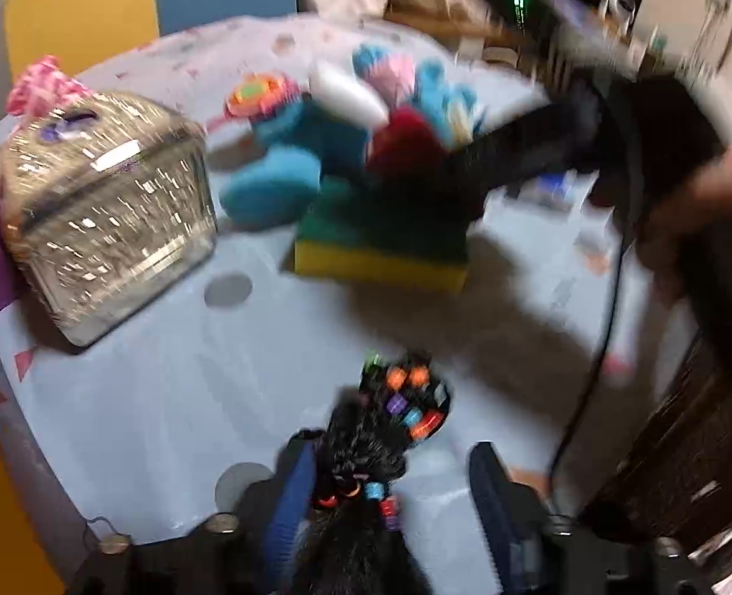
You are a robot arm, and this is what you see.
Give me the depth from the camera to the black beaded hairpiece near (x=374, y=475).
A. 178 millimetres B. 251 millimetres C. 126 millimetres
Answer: C. 126 millimetres
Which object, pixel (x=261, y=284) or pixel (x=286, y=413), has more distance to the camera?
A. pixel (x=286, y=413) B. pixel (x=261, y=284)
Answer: B. pixel (x=261, y=284)
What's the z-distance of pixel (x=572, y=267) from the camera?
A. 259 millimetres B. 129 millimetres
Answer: A. 259 millimetres
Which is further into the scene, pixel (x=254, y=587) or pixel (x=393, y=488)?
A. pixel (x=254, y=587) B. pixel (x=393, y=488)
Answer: B. pixel (x=393, y=488)
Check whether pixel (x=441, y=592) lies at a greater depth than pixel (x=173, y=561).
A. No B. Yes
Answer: B. Yes
